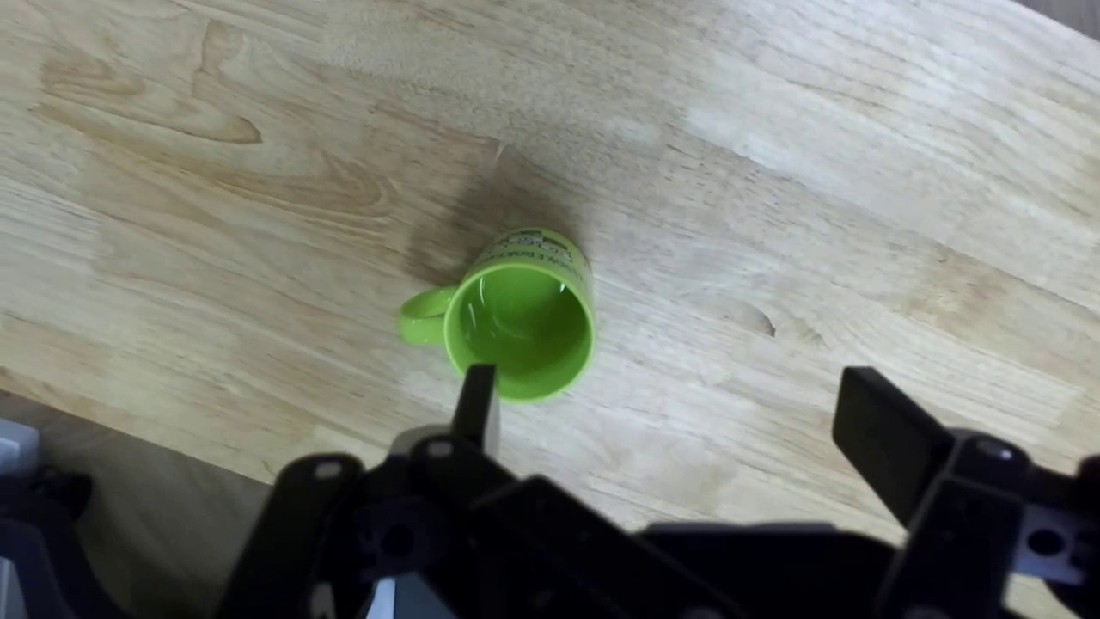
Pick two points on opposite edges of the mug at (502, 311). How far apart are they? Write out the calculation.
Real span ≈ 8.7 cm
Edges: (471, 266), (559, 391)
Span in the image = √((559 − 471)² + (391 − 266)²) = 153 px
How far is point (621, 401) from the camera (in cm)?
46.8
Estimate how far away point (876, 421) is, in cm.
14.0
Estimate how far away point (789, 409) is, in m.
0.463
